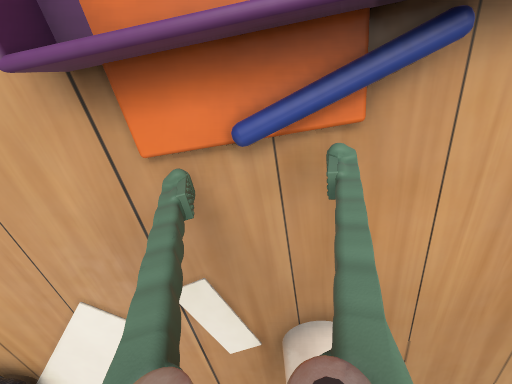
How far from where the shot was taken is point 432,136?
188mm

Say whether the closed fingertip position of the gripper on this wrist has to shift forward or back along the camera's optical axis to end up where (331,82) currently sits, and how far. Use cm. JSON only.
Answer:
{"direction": "back", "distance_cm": 2.4}

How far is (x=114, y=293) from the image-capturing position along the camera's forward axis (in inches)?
11.05

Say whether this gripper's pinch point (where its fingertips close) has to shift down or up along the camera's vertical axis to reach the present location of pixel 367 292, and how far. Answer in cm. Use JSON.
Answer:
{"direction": "down", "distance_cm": 4.2}

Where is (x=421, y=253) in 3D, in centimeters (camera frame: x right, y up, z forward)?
(17.1, -6.4, 24.4)

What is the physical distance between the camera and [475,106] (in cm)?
17.7

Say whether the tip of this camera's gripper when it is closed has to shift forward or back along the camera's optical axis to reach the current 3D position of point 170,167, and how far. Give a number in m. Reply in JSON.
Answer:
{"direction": "forward", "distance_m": 0.031}

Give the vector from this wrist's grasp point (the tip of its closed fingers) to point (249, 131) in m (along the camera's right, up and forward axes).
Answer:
(-0.006, 0.027, -0.010)

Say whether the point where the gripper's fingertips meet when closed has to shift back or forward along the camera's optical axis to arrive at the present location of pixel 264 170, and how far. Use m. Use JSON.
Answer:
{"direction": "forward", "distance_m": 0.031}

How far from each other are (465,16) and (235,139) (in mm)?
149

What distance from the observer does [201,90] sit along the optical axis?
0.550 feet

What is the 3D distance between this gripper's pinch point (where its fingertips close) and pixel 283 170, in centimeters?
3.8

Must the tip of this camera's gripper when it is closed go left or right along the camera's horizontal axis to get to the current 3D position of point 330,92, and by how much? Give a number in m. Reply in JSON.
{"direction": "right", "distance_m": 0.046}

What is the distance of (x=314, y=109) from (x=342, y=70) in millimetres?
28

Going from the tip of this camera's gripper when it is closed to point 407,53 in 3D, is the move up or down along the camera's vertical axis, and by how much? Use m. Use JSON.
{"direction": "up", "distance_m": 0.067}

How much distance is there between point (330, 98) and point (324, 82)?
11 mm

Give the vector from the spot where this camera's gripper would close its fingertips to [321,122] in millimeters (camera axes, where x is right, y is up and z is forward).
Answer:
(48, 37, 4)

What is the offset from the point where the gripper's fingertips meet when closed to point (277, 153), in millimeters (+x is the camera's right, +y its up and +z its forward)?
(17, 17, 24)

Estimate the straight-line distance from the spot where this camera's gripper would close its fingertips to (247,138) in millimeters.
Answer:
25

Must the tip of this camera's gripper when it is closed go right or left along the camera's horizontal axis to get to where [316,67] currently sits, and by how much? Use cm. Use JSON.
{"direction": "right", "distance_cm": 4.0}
